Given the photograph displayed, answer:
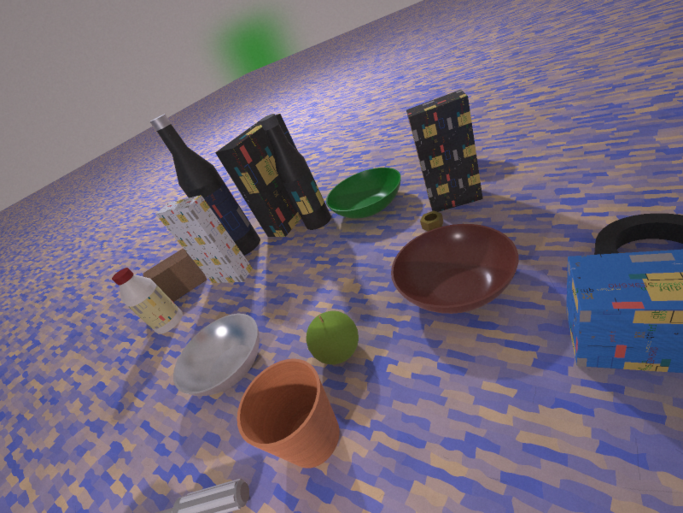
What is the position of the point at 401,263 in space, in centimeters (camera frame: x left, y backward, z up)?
(-8.4, -46.9, -1.0)

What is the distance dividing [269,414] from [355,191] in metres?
0.503

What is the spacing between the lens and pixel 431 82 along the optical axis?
1.221 metres

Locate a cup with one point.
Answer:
[284,412]

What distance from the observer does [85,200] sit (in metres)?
2.025

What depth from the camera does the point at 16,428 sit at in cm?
56.6

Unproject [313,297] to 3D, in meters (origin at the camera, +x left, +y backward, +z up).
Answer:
(0.045, -0.539, -0.066)

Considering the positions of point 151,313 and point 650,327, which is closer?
point 650,327

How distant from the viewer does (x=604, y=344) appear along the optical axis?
0.290 meters

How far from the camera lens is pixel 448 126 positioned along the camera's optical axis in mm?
502

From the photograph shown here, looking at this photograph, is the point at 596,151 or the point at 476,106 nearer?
the point at 596,151

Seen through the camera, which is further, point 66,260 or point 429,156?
point 66,260

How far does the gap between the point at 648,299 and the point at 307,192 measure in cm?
52.7

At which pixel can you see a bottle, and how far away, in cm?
(207, 185), 64.5 cm

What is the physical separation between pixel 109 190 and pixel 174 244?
1.434 m

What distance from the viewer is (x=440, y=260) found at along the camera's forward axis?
19.00 inches

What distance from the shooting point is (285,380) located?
0.359 metres

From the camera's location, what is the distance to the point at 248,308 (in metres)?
0.583

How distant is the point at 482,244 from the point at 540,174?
21.8 cm

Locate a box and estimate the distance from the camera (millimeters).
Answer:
(260, 179), 669 millimeters
